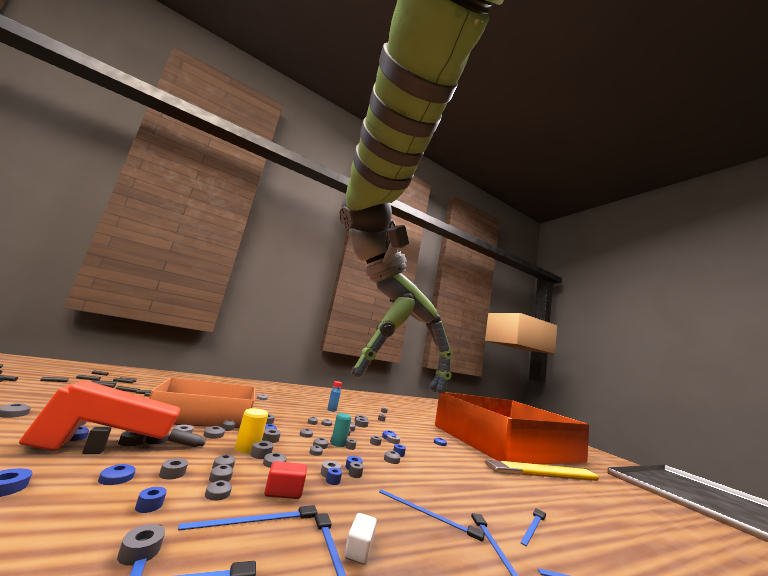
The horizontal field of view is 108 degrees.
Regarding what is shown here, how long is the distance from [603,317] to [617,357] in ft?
1.066

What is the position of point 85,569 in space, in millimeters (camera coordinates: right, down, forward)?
(-296, 279, 276)

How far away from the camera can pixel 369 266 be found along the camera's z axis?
1.354ft

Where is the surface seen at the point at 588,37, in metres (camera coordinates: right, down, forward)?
(0.962, -1.178, 1.310)

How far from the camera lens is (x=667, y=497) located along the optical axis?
78.0 cm

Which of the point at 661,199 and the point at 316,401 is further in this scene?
the point at 661,199

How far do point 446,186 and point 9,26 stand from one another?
2.367 m

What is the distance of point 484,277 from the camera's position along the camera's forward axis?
94.44 inches

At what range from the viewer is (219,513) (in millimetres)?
388

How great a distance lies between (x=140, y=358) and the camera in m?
1.365

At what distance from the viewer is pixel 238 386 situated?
83.4 cm

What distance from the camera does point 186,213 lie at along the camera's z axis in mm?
1420

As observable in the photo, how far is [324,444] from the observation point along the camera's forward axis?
671mm

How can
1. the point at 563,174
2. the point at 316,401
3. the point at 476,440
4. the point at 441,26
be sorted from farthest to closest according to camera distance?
the point at 563,174
the point at 316,401
the point at 476,440
the point at 441,26

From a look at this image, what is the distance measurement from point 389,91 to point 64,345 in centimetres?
179.4

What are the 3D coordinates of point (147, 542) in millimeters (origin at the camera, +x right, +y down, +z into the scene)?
(-255, 275, 301)

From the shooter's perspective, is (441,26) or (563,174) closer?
(441,26)

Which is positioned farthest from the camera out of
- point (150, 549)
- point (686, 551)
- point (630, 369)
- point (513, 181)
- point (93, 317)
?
point (513, 181)

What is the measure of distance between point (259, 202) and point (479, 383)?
219.2 centimetres

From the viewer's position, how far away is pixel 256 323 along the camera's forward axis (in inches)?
63.82

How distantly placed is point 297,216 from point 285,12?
1036 millimetres

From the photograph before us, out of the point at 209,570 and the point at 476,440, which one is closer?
the point at 209,570

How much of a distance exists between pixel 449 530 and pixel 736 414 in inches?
87.65
